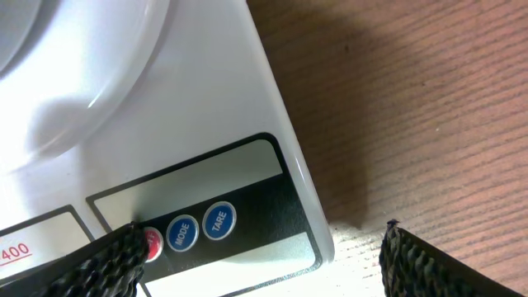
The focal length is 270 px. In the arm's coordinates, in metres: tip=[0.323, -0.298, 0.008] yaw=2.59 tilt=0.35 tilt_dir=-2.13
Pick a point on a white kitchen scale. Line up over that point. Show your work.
White kitchen scale: at (187, 167)
Going straight down, the gripper lands at: (263, 243)
Error right in the picture: about -0.025 m
Error up in the picture: about 0.027 m
Picture right, in the arm's axes = (cos(yaw), sin(yaw)) = (cos(2.59), sin(2.59)) = (-0.852, 0.524)
Picture up, in the arm's axes = (-sin(yaw), cos(yaw)) = (-0.524, -0.852)
Move = error right * picture right + error up * picture up = -0.025 * (-0.852, 0.524) + 0.027 * (-0.524, -0.852) = (0.007, -0.036) m
Target = tip + move = (0.323, -0.298) + (0.007, -0.036) = (0.330, -0.334) m
Length of the move = sqrt(0.007^2 + (-0.036)^2) = 0.037 m
Lined up already (within 0.02 m)? 0.037 >= 0.02, so no
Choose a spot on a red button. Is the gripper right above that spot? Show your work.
Red button: at (154, 239)
Going straight down, the gripper lands at: (263, 243)
Error right in the picture: about -0.039 m
Error up in the picture: about 0.001 m
Picture right, in the arm's axes = (cos(yaw), sin(yaw)) = (cos(2.59), sin(2.59)) = (-0.852, 0.524)
Picture up, in the arm's axes = (-sin(yaw), cos(yaw)) = (-0.524, -0.852)
Move = error right * picture right + error up * picture up = -0.039 * (-0.852, 0.524) + 0.001 * (-0.524, -0.852) = (0.033, -0.021) m
Target = tip + move = (0.323, -0.298) + (0.033, -0.021) = (0.356, -0.319) m
Length of the move = sqrt(0.033^2 + (-0.021)^2) = 0.039 m
Lined up (within 0.02 m)? 0.039 >= 0.02, so no
